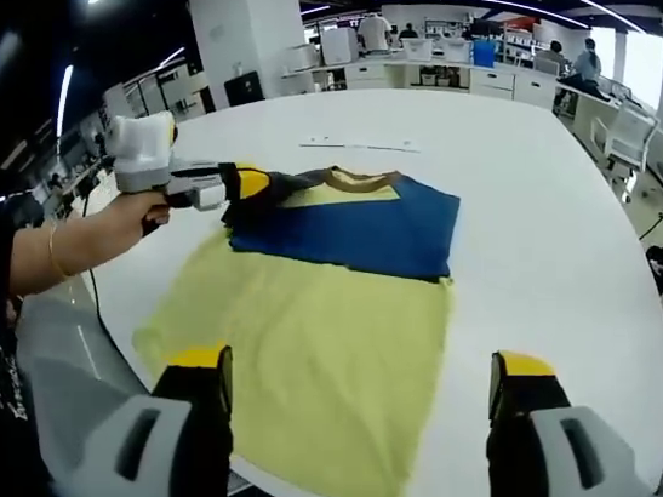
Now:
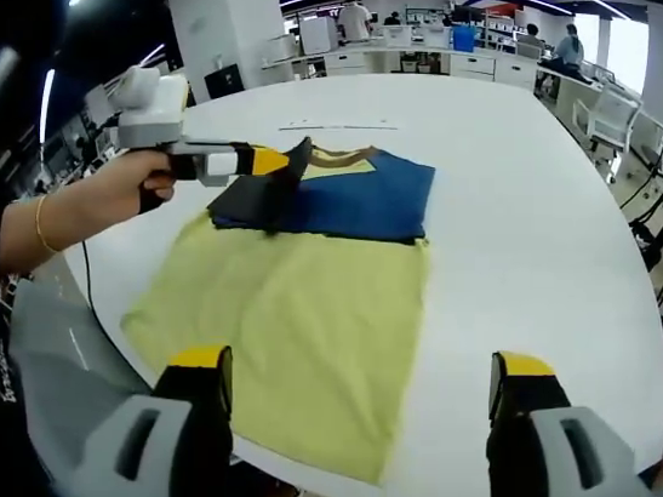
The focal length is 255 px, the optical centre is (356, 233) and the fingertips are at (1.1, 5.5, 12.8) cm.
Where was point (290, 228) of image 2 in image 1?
[309, 257]
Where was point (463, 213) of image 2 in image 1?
[487, 249]
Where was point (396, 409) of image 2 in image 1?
[414, 449]
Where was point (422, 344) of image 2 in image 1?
[442, 386]
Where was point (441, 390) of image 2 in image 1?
[458, 431]
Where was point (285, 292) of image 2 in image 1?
[302, 324]
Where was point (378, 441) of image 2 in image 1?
[394, 479]
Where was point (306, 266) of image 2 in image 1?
[324, 298]
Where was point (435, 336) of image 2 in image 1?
[455, 377]
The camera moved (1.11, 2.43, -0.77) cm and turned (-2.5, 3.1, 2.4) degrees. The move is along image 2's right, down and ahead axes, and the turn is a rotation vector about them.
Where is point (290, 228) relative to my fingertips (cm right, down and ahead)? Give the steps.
Match in image 1: (309, 257)
Lens distortion: small
Without the rotation = (309, 257) rotated by (2.5, -3.1, -2.4) degrees = (296, 248)
Parallax in y = 248 - 228 = 20 px
Pixels from centre = 248 - 233 = 15 px
Depth = (focal length · move down - pixels from centre · move ahead) / parallax = (255 · 2.43 - 15 · (-0.77)) / 20 = (619.65 - (-11.55)) / 20 = 631.2 / 20 = 31.6 cm
Right of the camera ≈ -8.4 cm
Down from the camera ≈ -0.6 cm
From the fingertips = (right, down, depth) - fingertips = (-8.4, -0.6, 31.6) - (1.1, 5.5, 12.8) = (-9.5, -6.1, 18.8) cm
Between the fingers? no
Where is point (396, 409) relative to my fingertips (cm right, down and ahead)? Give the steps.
Match in image 1: (414, 449)
Lens distortion: too large to triangulate
Estimated depth ≈ 15.9 cm
Right of the camera ≈ 3.1 cm
Down from the camera ≈ 13.3 cm
From the fingertips = (right, down, depth) - fingertips = (3.1, 13.3, 15.9) - (1.1, 5.5, 12.8) = (2.0, 7.8, 3.1) cm
Between the fingers? no
